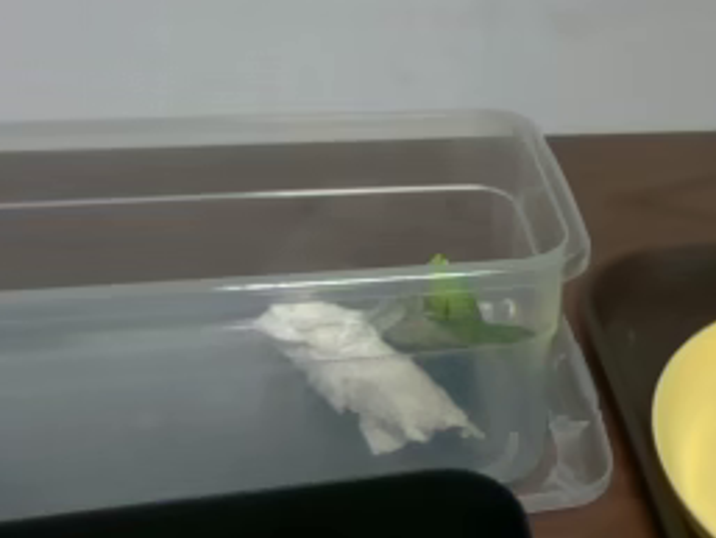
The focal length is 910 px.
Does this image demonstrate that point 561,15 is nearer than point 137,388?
No

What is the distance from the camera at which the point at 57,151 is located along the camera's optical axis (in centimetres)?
38.9

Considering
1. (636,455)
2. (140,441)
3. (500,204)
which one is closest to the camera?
(140,441)

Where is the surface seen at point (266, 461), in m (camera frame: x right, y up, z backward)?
(-0.028, -0.062, -0.305)

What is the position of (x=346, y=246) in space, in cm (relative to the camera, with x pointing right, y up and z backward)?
(-0.3, 0.9, -40.1)

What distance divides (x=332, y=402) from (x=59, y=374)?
79 millimetres

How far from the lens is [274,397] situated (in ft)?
0.966

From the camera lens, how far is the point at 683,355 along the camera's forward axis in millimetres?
354

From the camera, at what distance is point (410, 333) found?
285mm

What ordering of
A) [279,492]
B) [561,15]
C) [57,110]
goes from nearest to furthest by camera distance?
[279,492]
[561,15]
[57,110]

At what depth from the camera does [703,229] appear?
486mm

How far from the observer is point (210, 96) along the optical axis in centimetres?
60.1

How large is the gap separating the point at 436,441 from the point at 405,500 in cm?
3.7

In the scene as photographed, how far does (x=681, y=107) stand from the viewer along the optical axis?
59.3cm

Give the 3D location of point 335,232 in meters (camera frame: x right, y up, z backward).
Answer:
(-0.008, 0.015, -0.398)

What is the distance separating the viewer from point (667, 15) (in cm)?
56.4

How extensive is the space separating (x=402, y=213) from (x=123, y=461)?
0.499 feet

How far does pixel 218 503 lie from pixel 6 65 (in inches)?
15.86

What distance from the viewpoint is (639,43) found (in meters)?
0.574

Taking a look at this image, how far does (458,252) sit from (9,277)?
0.184 meters

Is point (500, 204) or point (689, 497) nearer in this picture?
point (689, 497)

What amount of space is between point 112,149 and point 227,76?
0.219 meters

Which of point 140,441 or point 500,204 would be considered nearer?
point 140,441
